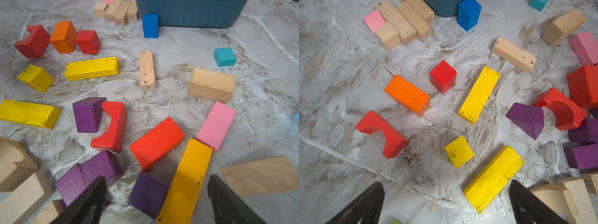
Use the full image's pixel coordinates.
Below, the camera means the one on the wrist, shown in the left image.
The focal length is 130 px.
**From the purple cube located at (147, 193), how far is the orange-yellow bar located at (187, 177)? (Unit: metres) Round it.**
0.05 m.

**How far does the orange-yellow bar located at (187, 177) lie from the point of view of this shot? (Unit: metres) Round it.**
0.14 m.

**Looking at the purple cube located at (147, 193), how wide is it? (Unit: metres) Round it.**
0.03 m.

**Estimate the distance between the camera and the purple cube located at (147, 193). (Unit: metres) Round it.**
0.12 m.

